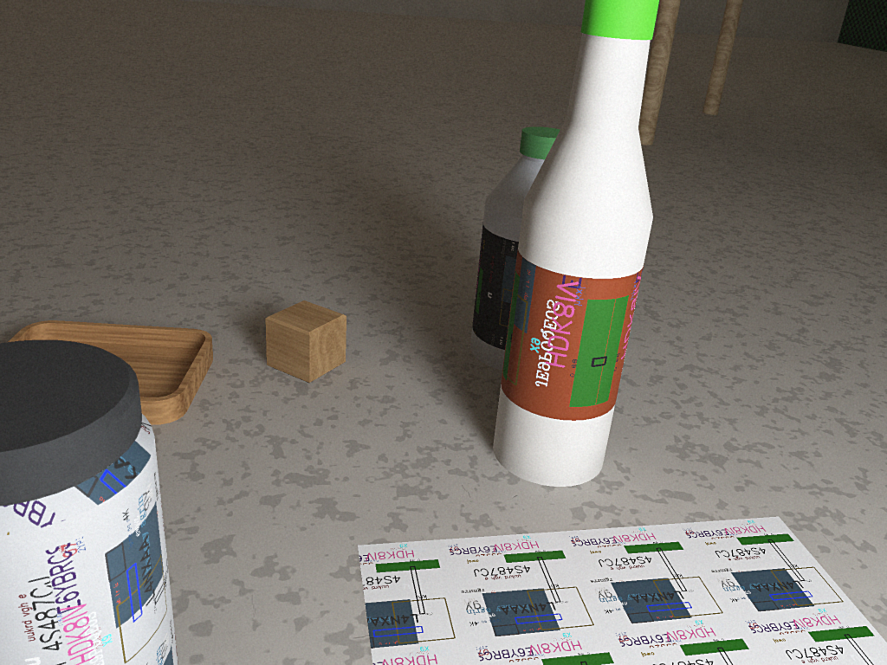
need width of the cube at (306, 340)
Answer:
About 4.8 cm.
Which is nearer in depth, the bottle at (579, 261) or the cube at (306, 340)?
Answer:
The nearer one is the bottle.
